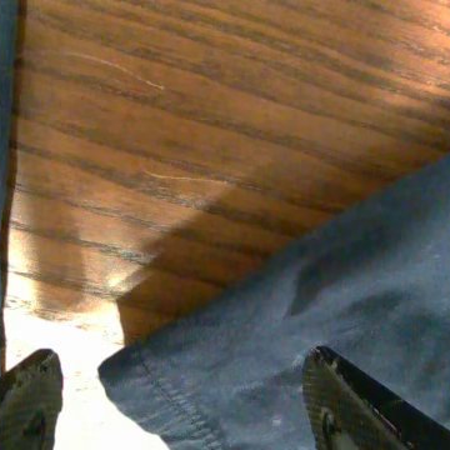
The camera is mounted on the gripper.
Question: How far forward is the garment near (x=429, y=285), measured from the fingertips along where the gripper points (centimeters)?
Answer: Depth-wise, along the approach, the garment near (x=429, y=285) lies in front of the fingers by 2.6 centimeters.

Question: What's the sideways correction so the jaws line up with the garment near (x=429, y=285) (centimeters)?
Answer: The left/right displacement of the garment near (x=429, y=285) relative to the tool tip is 7.1 centimeters right.

